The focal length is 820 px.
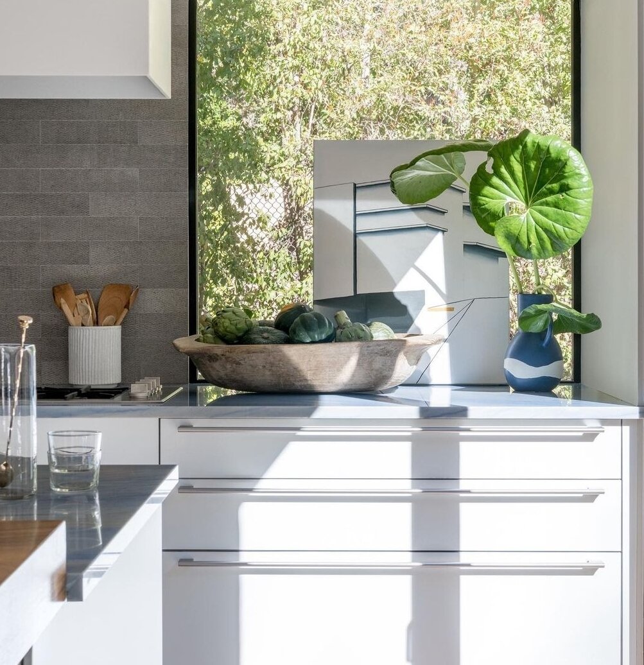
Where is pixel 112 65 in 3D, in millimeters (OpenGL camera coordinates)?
(-569, 724, -2230)

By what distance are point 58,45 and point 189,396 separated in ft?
3.55

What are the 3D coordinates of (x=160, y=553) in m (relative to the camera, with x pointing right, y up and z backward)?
(-0.29, -0.40, -1.48)

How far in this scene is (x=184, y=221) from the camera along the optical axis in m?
3.01

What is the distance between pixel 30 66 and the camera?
2236 millimetres

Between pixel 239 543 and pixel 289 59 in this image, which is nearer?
pixel 239 543

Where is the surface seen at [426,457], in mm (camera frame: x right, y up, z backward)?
(296, -353, -2326)

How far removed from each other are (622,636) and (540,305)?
99cm

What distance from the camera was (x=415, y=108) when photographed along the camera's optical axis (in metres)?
3.01

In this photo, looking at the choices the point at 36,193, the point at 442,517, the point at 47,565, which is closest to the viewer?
the point at 47,565

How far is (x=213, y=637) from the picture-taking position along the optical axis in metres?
2.34

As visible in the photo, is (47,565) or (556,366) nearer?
(47,565)

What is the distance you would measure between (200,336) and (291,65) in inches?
43.8

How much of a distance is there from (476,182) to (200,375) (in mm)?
1221

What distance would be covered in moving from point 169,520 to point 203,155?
139 centimetres

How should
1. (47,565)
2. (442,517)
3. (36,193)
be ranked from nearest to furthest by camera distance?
(47,565), (442,517), (36,193)

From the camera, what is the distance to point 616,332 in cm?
261

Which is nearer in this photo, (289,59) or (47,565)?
(47,565)

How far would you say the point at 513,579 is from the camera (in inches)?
91.8

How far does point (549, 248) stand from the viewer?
100 inches

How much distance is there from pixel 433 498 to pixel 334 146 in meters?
1.34

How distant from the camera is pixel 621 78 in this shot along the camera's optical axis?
2.55 m

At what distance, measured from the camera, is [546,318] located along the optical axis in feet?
8.39
